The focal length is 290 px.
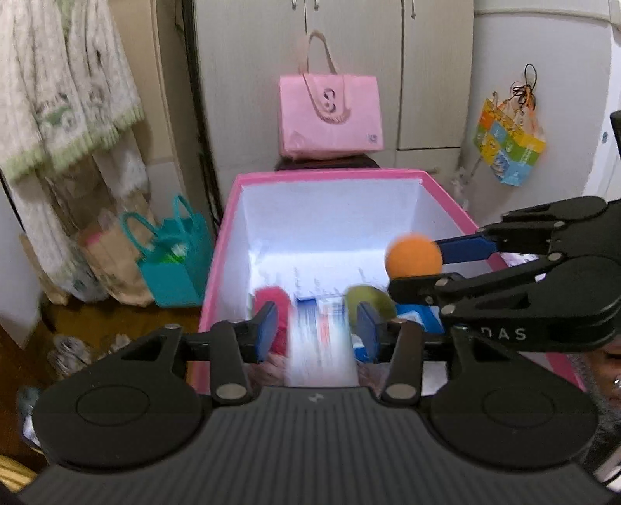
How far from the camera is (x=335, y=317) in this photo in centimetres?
25.1

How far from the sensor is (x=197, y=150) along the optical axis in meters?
1.176

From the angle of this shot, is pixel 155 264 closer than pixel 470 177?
Yes

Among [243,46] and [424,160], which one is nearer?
[243,46]

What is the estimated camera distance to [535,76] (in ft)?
2.055

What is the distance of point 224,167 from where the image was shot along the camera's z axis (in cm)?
97.5

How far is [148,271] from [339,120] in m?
0.750

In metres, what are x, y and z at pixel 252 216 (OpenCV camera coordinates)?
(-0.068, -0.025, 0.312)

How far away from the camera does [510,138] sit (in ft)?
2.370

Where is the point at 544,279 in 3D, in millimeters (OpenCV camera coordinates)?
(97, 17, 93)

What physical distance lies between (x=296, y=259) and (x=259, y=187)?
0.320 ft

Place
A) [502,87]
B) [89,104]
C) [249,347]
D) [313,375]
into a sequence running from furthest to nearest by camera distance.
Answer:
[502,87] → [89,104] → [313,375] → [249,347]

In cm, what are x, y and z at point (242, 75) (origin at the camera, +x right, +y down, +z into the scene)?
(-23.0, -52.5, 80.4)

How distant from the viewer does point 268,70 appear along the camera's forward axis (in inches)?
31.99

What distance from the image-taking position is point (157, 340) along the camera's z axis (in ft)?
0.282

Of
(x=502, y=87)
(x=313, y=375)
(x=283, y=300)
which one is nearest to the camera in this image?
(x=313, y=375)

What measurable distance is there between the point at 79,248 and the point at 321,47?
107.0 centimetres

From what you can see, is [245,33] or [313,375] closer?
[313,375]

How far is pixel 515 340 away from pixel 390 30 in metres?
1.063

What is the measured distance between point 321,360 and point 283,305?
0.055 metres

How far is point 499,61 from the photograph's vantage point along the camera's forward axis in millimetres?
781

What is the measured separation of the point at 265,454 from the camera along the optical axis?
39 mm

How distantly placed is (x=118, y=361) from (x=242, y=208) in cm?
24.0
